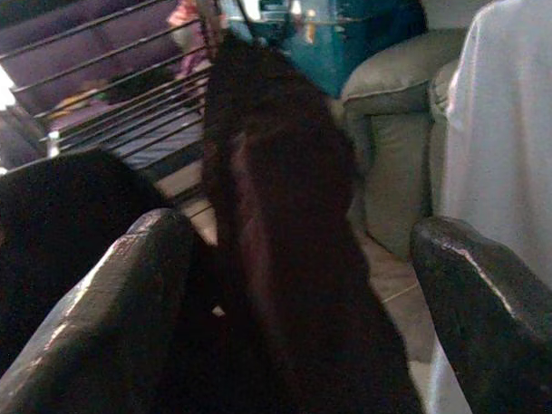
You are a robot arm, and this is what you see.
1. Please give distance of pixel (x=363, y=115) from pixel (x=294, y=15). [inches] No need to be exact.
11 inches.
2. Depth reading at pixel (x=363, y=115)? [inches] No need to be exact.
27 inches.
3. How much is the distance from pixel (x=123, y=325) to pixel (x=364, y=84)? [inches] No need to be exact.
26 inches.
